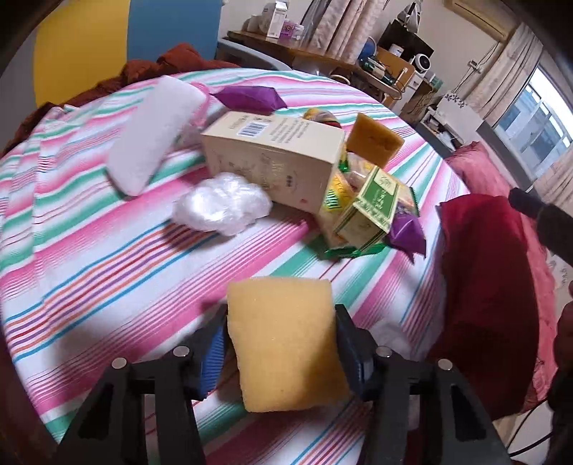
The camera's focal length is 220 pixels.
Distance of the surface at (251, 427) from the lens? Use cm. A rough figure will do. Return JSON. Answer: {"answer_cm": 9}
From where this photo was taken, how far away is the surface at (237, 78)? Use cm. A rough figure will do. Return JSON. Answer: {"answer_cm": 30}
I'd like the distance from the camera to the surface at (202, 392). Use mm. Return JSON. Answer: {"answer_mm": 63}
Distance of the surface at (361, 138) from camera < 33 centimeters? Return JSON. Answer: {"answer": true}
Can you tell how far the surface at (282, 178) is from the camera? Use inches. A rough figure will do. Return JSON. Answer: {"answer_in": 6}
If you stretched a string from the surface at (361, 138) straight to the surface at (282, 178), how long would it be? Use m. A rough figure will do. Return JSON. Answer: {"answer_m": 0.19}
